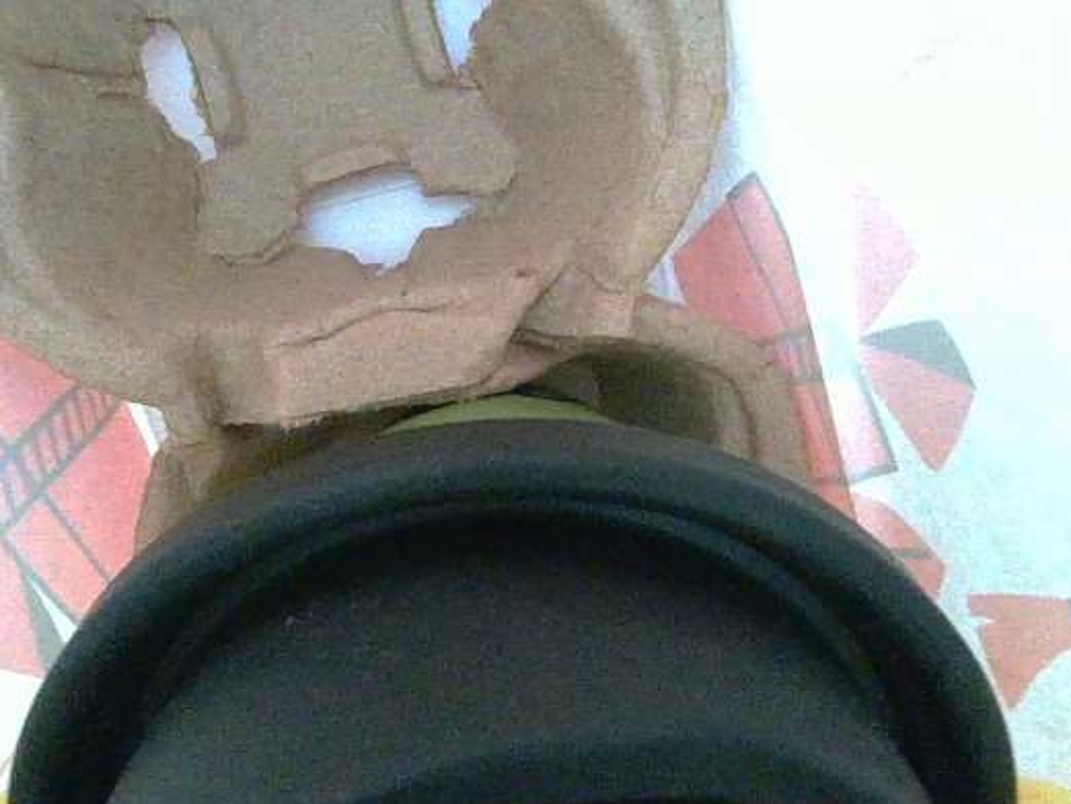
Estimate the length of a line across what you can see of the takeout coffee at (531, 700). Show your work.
True size ≈ 7.9 cm
Edges: (35, 700), (995, 700)
Size in the image = 995 - 35 = 960 px
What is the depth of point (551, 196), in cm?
11.0
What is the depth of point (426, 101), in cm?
11.7
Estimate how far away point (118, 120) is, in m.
0.106
